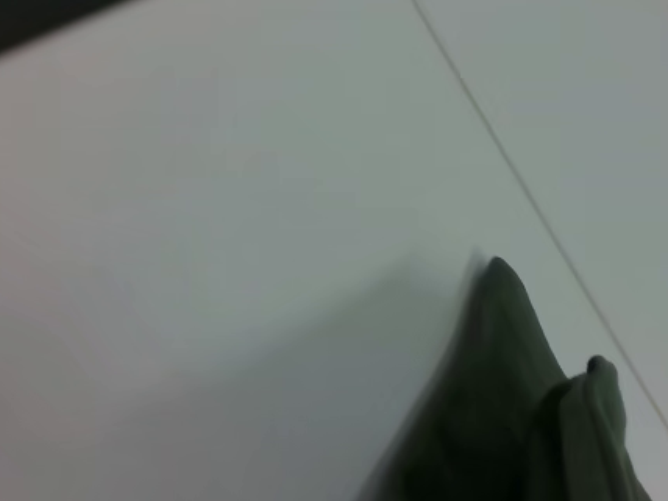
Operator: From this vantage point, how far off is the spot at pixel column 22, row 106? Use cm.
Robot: 20.3 cm
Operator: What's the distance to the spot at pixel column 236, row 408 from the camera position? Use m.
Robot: 0.220 m
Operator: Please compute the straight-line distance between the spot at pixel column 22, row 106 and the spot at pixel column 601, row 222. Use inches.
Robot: 12.6 in
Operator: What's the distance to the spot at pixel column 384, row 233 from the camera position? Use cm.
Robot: 30.2 cm
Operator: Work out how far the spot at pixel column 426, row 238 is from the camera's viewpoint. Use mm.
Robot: 323 mm
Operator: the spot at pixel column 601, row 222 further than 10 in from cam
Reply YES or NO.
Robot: YES
